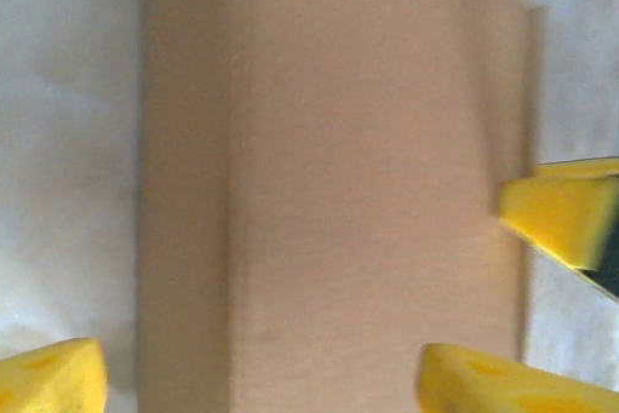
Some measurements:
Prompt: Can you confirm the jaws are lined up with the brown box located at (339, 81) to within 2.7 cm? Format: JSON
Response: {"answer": false}

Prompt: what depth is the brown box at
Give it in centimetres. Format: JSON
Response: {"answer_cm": 13.0}

